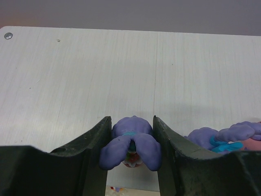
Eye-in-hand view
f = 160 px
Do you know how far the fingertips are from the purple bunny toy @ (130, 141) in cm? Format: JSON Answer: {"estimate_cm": 5.0}
